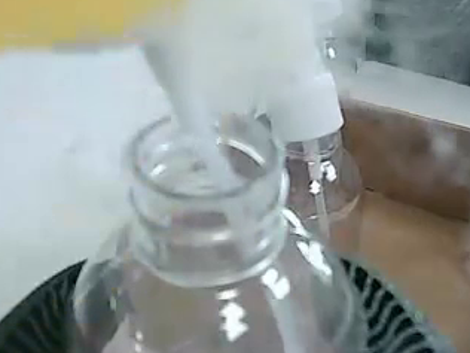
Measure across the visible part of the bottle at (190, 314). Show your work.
True size ≈ 4.6 cm
Edge pixels: (73, 316), (359, 312)
Apparent size = sqrt((359 - 73)^2 + (316 - 312)^2) = 286 px
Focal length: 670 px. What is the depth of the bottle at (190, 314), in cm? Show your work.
Depth = focal length * true size / apparent size = 670 * 4.6 / 286 = 10.8 cm
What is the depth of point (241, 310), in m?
0.101
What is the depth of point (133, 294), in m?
0.104
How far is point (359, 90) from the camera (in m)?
0.524
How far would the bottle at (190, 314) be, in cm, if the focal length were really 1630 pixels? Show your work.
Depth = focal length * true size / apparent size = 1630 * 4.6 / 286 = 26.2 cm
